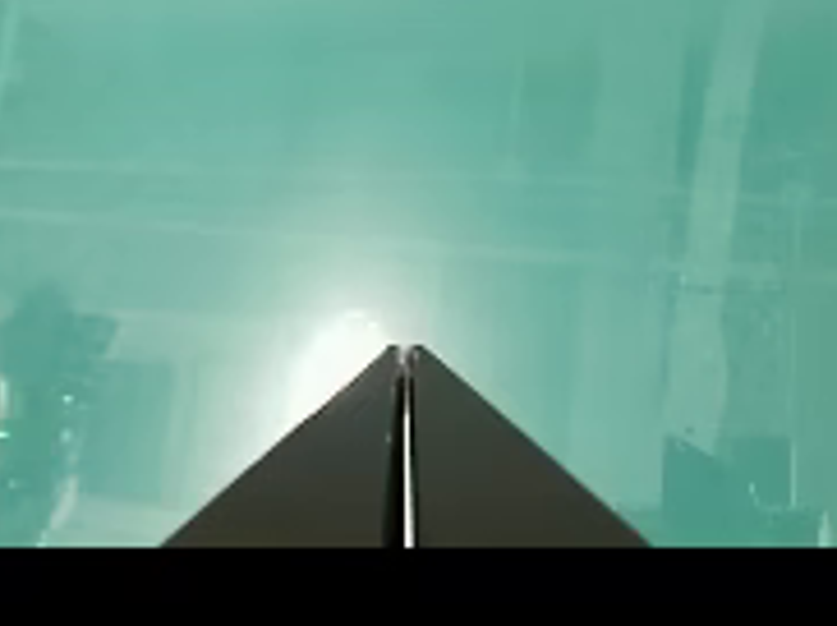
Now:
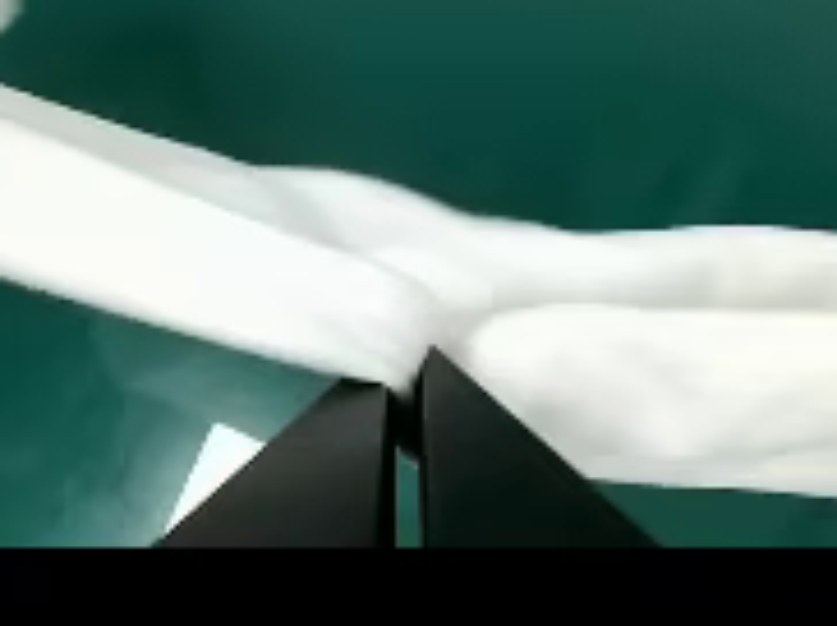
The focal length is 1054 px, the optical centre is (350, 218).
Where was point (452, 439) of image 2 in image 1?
on the gripper
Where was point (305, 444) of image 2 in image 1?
on the gripper
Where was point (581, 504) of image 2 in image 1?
on the gripper
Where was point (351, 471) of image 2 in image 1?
on the gripper
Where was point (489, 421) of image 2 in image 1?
on the gripper
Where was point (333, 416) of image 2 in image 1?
on the gripper
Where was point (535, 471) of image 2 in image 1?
on the gripper
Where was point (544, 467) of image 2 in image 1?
on the gripper
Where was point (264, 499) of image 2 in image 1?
on the gripper
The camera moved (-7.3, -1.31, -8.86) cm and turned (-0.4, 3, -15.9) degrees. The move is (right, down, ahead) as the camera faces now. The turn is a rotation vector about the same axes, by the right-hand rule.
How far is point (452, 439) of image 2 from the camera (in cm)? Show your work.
In image 1: it moves with the camera, so can't triangulate
Depth ≈ 12.9 cm
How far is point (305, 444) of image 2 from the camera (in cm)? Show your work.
In image 1: it moves with the camera, so can't triangulate
Depth ≈ 12.8 cm
